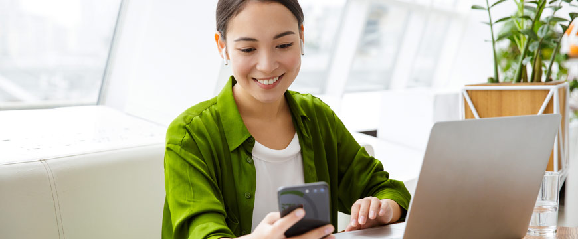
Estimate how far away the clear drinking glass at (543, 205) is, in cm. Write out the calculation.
Endpoints: (548, 171), (541, 236)
Actual size ~ 13.8 cm
Size in the image = sqrt((548 - 541)**2 + (236 - 171)**2) = 65 px
Focal length ~ 520 px
Distance from the camera = focal length * actual size / size in the image = 520 * 13.8 / 65 = 110.4 cm
